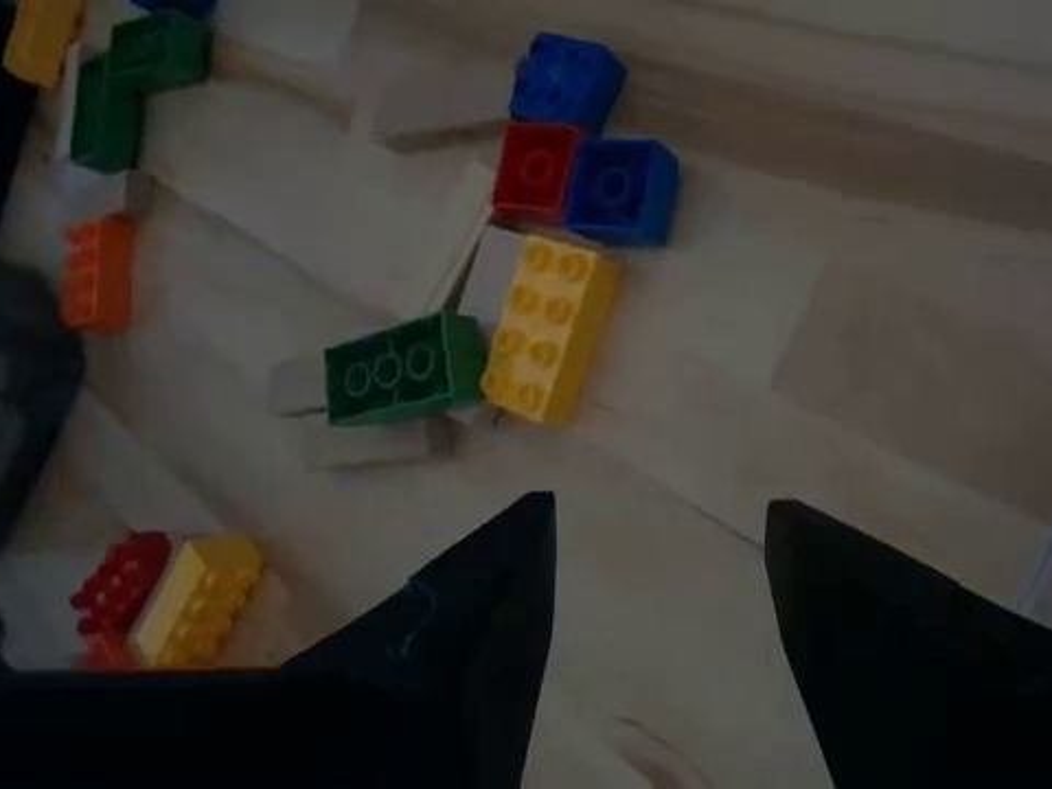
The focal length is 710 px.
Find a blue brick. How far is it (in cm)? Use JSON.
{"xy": [623, 191], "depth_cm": 24.4}
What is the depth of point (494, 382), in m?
0.264
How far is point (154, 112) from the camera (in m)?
0.430
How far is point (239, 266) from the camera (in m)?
0.377
